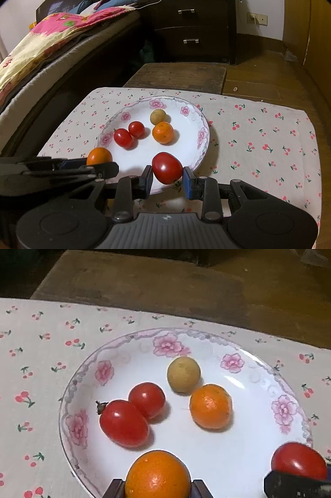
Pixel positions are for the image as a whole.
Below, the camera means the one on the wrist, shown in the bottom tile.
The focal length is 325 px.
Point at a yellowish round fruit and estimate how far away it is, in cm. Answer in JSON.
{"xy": [183, 373], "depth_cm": 26.0}
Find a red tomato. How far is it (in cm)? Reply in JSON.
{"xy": [299, 461], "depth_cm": 17.3}
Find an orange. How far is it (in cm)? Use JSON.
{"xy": [158, 485], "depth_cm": 14.0}
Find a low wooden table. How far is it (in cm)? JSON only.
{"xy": [143, 276], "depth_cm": 41.7}
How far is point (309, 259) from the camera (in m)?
1.14
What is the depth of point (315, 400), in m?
0.30
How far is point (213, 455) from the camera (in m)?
0.25
